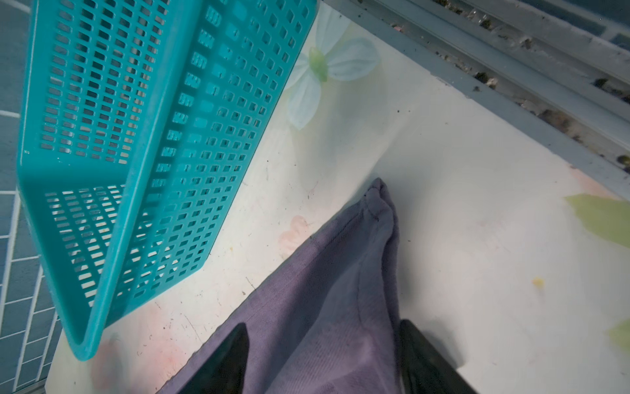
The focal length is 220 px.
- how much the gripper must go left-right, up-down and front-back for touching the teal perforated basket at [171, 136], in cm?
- 8.7cm to the left, then 6.2cm up, then 7.0cm forward.
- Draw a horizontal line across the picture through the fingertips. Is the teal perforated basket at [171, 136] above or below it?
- Above.
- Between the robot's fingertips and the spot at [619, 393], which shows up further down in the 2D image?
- The spot at [619, 393].
